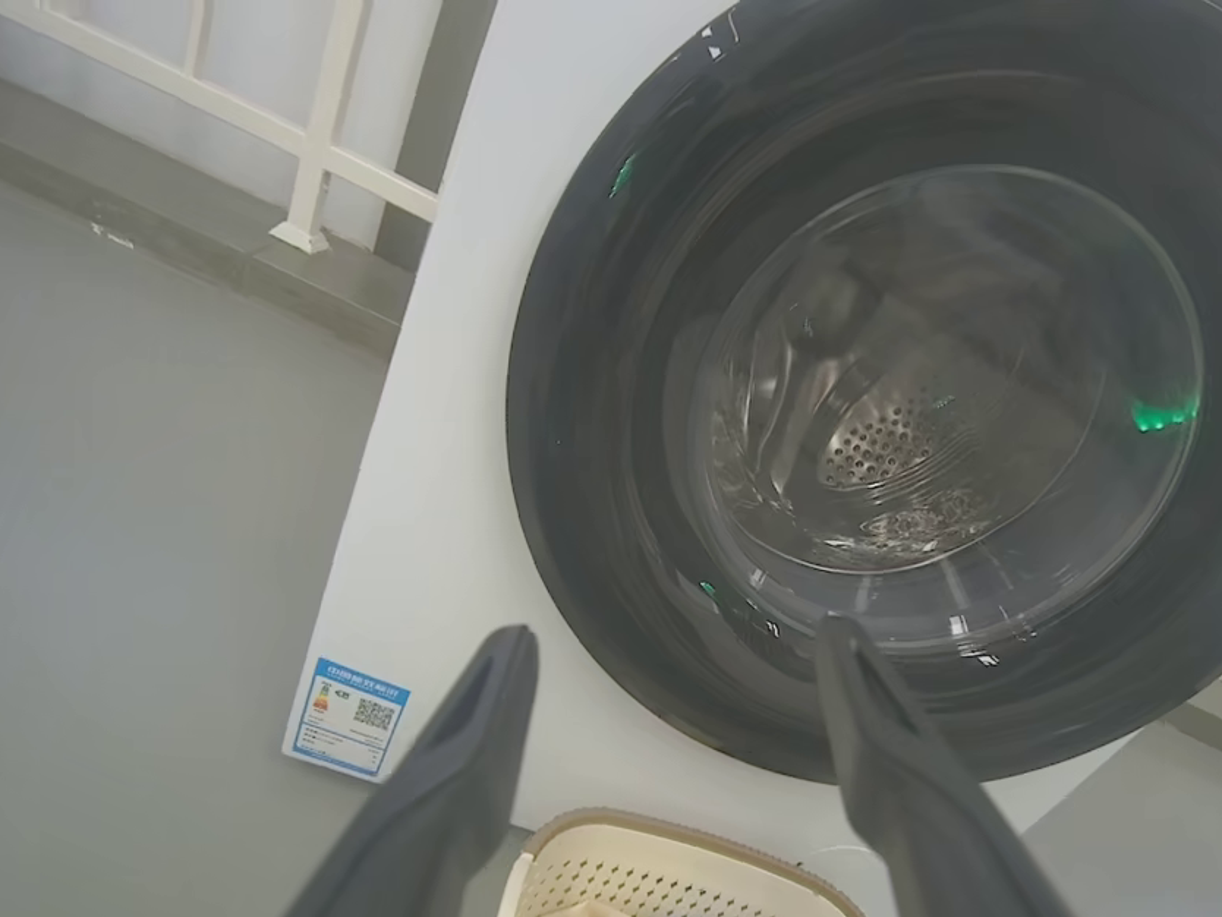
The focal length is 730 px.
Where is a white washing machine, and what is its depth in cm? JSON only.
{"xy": [939, 302], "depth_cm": 40.2}
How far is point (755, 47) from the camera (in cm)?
29.0
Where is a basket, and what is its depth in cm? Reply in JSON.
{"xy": [633, 862], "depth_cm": 51.7}
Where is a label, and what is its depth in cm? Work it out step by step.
Pixel: (340, 734)
Endpoints: (303, 703), (391, 736)
Size in pixels = √((391 - 303)² + (736 - 703)²) = 94 px
Actual size ≈ 6.6 cm
Depth = focal length · actual size / size in pixels = 730 · 6.6 / 94 = 51.3 cm
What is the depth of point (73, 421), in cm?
73.0
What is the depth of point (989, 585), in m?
0.49
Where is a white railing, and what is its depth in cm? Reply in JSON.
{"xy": [308, 141], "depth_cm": 92.5}
